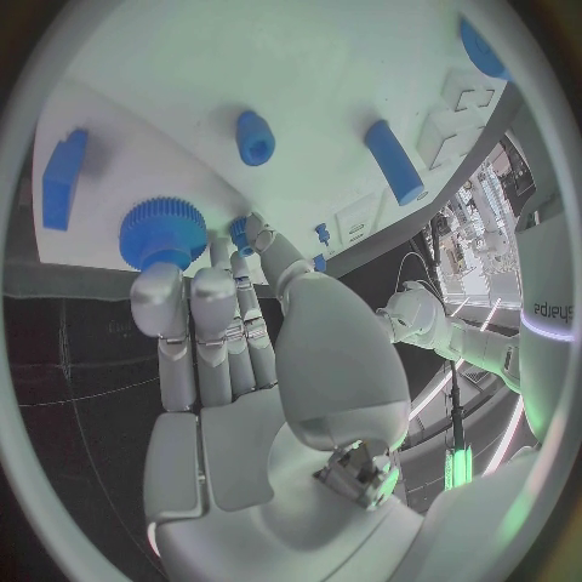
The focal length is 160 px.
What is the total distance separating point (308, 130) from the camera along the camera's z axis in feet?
0.208

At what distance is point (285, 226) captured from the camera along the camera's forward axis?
15.5 centimetres

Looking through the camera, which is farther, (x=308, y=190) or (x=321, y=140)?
(x=308, y=190)

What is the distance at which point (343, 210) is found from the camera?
16.9 centimetres

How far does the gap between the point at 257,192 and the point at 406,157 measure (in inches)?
3.37

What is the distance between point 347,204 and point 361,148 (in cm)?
8.6

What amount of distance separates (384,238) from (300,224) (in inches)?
12.90

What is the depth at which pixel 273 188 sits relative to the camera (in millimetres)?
95

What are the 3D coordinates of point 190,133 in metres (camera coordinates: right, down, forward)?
(-0.036, -0.048, 0.046)

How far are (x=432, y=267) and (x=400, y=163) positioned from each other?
82.9cm

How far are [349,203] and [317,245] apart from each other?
0.284ft

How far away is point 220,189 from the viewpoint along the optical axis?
0.292ft

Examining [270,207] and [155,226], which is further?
[270,207]

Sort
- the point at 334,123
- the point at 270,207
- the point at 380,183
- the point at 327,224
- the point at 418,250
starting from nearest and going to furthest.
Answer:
the point at 334,123
the point at 270,207
the point at 380,183
the point at 327,224
the point at 418,250

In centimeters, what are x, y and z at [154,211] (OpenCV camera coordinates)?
(-7.2, -3.5, 7.0)

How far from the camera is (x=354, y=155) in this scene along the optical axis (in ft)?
0.280

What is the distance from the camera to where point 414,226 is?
0.389 m

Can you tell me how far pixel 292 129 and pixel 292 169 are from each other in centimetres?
2.5

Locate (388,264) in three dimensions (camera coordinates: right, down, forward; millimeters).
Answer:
(508, -102, 709)

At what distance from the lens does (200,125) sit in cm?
4.5

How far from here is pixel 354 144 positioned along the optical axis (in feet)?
0.250

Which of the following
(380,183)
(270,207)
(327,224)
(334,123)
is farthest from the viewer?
(327,224)

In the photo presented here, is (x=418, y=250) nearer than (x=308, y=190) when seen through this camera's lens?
No
